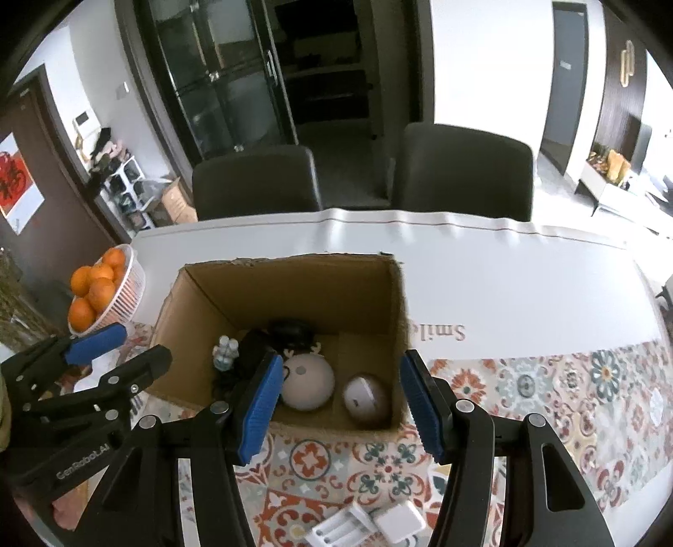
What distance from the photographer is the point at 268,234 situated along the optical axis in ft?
1.644

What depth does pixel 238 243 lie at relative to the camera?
19.64 inches

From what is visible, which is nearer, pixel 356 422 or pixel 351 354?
pixel 356 422

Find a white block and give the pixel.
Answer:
[400, 522]

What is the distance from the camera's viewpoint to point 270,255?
463 mm

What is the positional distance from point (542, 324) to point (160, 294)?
0.706 meters

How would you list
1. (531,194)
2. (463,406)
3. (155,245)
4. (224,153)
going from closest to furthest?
1. (463,406)
2. (531,194)
3. (155,245)
4. (224,153)

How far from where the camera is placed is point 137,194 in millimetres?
1287

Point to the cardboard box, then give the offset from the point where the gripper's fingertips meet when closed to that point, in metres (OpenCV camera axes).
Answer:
[295,286], offset (-0.047, -0.040, 0.132)

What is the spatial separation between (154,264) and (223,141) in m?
1.172

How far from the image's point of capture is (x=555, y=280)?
0.344 metres

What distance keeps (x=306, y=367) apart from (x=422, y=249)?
274 millimetres

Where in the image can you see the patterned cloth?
(379, 463)

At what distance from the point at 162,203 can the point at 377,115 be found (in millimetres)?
1430

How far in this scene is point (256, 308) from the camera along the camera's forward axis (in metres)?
0.303

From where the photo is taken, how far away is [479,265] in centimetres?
38.7

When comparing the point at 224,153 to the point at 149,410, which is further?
the point at 224,153

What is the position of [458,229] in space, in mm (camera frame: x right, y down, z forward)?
(222, -114, 441)

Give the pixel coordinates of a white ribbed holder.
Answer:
(337,526)

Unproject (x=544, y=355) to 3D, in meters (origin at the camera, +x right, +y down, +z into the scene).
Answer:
(0.294, 0.094, 0.279)

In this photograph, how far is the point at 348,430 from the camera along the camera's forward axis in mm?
268

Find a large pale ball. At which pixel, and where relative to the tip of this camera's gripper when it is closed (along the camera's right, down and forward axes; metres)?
(307, 385), offset (-0.038, 0.071, 0.147)
